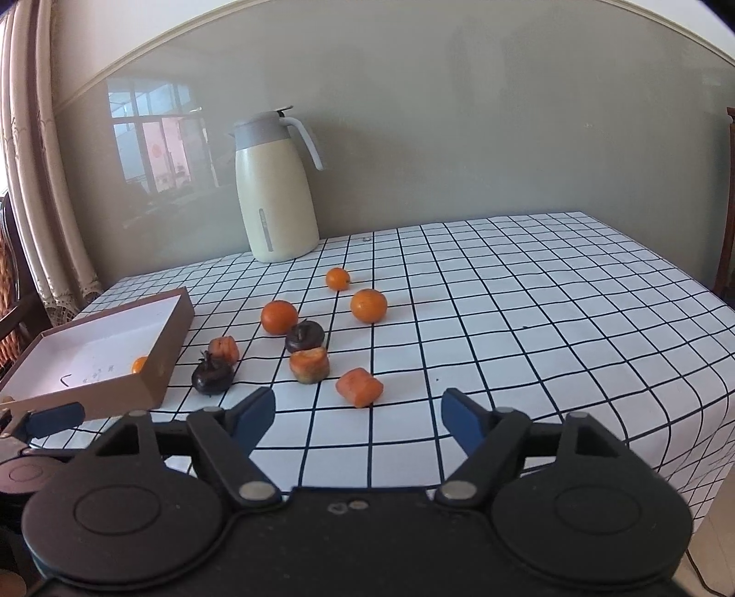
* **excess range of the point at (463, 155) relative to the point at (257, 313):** 16 centimeters
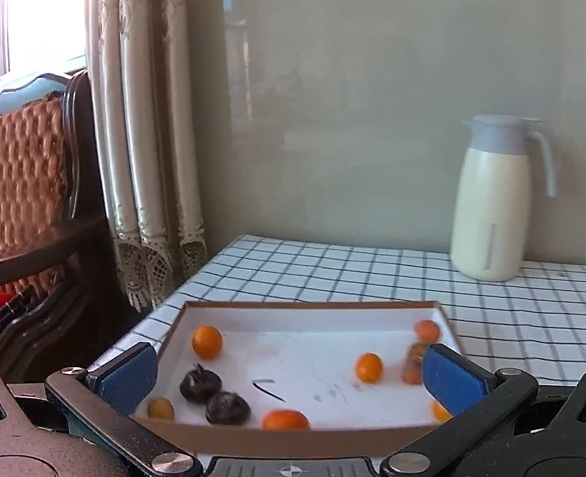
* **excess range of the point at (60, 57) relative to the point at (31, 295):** 21 centimeters
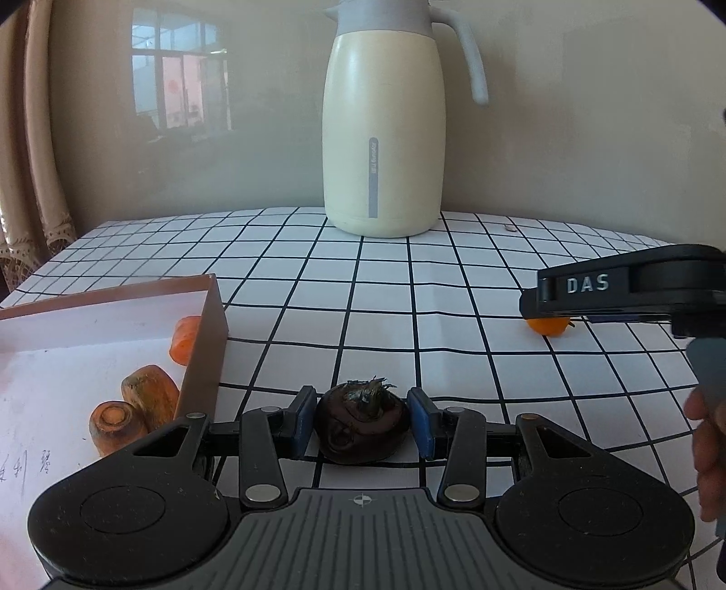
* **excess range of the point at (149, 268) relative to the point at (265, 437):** 22 centimeters
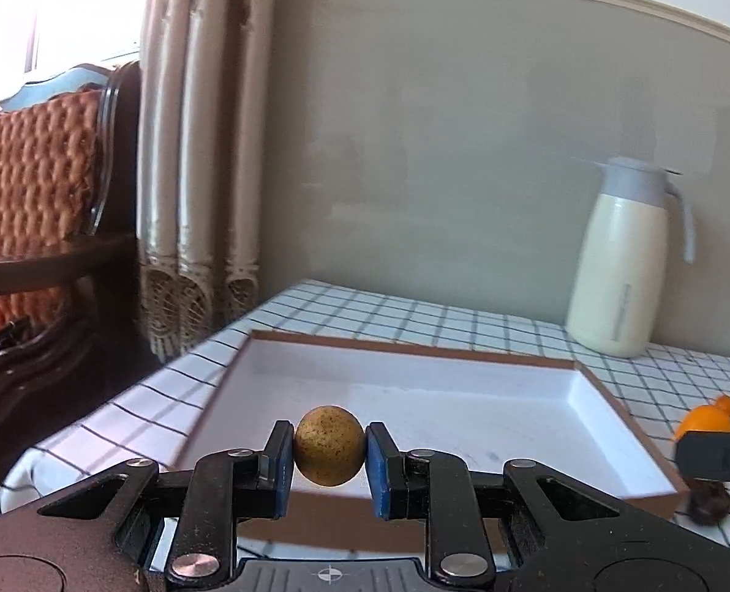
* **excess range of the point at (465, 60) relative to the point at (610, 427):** 30 centimeters
